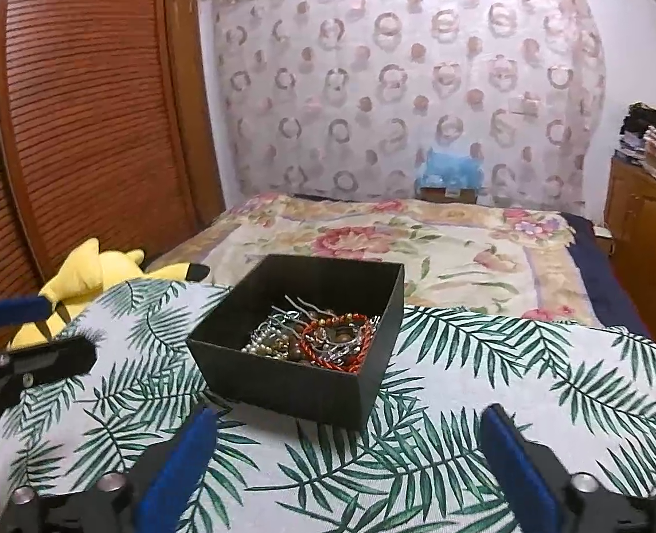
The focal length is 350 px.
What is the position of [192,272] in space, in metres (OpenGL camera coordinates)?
(-0.325, -0.009, -0.809)

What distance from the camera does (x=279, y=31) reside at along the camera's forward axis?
182.0cm

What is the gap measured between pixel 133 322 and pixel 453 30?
2030mm

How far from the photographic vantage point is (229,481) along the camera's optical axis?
0.188 metres

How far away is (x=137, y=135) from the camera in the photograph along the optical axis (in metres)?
1.081

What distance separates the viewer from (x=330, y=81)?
1.901 metres

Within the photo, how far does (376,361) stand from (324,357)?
0.118 feet

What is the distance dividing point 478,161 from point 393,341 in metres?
1.896

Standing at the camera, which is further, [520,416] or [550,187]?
[550,187]

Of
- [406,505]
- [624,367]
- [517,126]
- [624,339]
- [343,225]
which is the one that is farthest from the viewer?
[517,126]

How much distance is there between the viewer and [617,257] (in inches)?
58.65

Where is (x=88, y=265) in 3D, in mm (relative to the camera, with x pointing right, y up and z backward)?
(-518, 20, -637)

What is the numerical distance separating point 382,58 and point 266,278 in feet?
6.247

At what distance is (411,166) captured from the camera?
2003mm

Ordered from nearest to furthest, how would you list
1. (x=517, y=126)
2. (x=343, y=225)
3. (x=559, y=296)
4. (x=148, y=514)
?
1. (x=148, y=514)
2. (x=559, y=296)
3. (x=343, y=225)
4. (x=517, y=126)

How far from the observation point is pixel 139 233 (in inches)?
44.81

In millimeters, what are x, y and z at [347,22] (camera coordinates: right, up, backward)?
(86, 1429, -1698)

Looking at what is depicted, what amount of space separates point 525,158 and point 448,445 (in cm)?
198.4

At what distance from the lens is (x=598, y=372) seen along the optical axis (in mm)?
216

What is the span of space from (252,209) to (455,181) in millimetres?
1118

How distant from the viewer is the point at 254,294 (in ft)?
1.009

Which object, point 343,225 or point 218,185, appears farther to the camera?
point 218,185

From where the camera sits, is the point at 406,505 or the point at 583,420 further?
the point at 583,420
